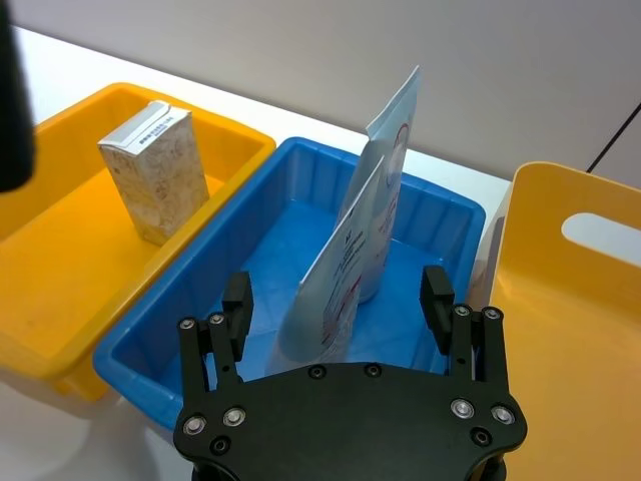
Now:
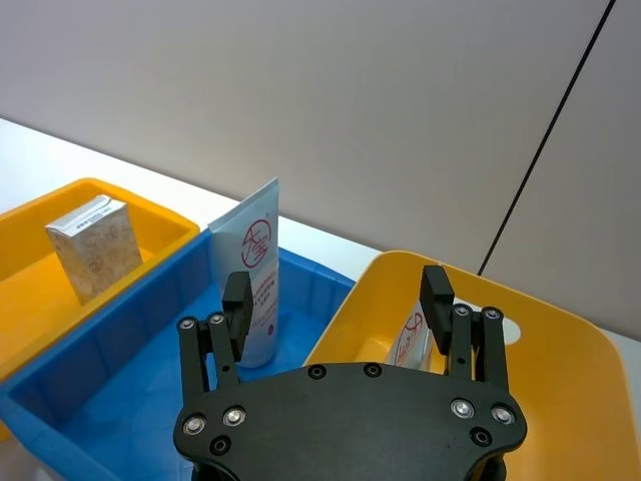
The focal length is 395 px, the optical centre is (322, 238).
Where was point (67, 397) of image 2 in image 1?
[162, 349]
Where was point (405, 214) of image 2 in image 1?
[500, 120]
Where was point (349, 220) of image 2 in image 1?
[427, 129]
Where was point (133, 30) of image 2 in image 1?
out of view
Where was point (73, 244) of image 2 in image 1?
[138, 164]
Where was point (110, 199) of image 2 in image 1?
[169, 106]
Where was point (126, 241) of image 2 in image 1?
[192, 159]
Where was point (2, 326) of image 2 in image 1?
[56, 267]
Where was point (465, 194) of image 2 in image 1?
[585, 92]
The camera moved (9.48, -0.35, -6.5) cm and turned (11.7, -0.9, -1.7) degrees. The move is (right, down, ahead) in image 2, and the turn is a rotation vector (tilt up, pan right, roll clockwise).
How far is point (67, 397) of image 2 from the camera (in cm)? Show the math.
Same point in image 1: (162, 349)
Lens distortion: small
Without the rotation = (162, 349) rotated by (-11.7, 0.9, 1.7) degrees = (152, 436)
Shift in x = 152 - 67 = 85 px
Pixels from centre = 152 - 322 = -170 px
Depth = (focal length * move right - pixels from centre * move ahead) / shift = (395 * 9.48 - (-170) * (-6.5)) / 85 = (3744.6 - 1105) / 85 = 2639.6 / 85 = 31.1 cm
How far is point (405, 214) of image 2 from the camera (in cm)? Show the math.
Same point in image 1: (500, 120)
Lens distortion: small
Without the rotation = (500, 120) rotated by (-11.7, 0.9, 1.7) degrees = (503, 209)
Shift in x = 503 - 405 = 98 px
Pixels from centre = 503 - 322 = 181 px
Depth = (focal length * move right - pixels from centre * move ahead) / shift = (395 * 9.48 - 181 * (-6.5)) / 98 = (3744.6 - (-1176.5)) / 98 = 4921.1 / 98 = 50.2 cm
